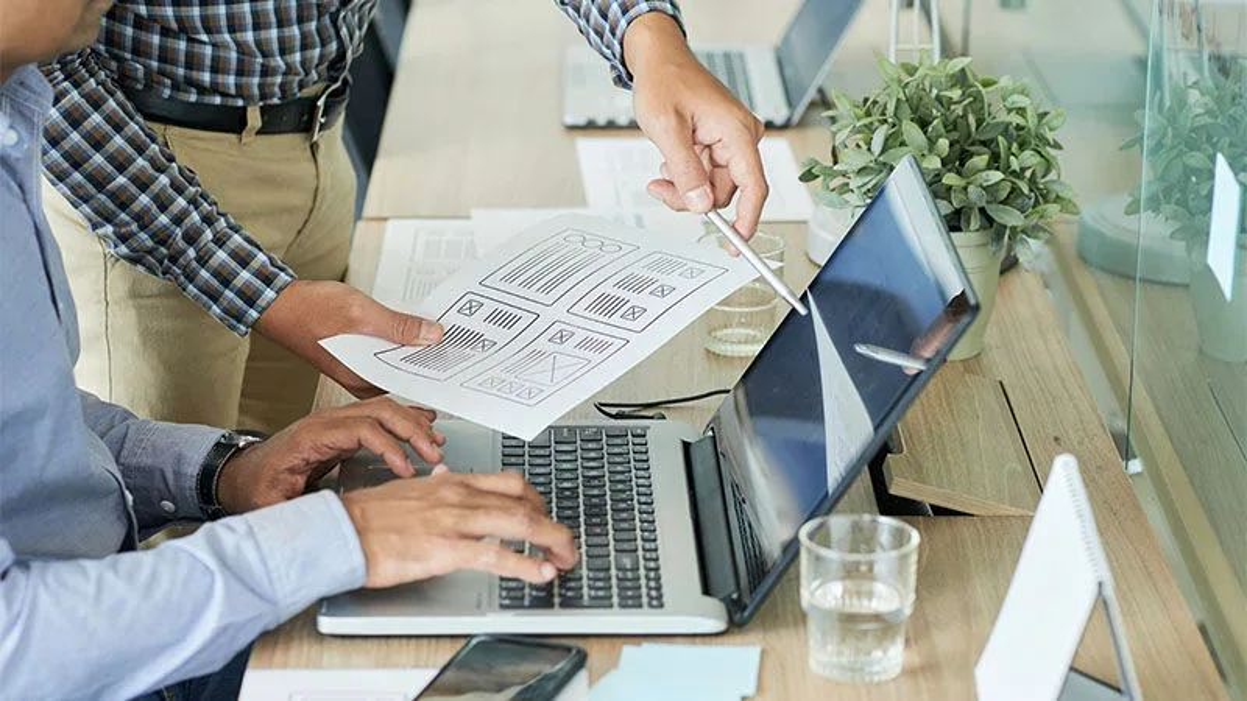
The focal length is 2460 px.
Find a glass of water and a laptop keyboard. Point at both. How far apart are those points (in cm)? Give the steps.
Glass of water: at (858, 595), depth ≈ 152.6 cm
Laptop keyboard: at (593, 516), depth ≈ 166.0 cm
Offset across the image ≈ 17.1 cm
Depth offset = 166.0 - 152.6 = 13.4 cm
Total distance = sqrt(offset across the image^2 + depth offset^2) = sqrt(17.1^2 + 13.4^2) = 21.7 cm
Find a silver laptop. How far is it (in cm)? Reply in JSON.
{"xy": [710, 475], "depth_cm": 172.8}
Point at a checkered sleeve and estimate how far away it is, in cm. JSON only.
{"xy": [150, 198], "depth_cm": 197.2}
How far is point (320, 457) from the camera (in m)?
1.733
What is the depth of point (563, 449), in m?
1.760
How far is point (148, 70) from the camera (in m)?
2.088
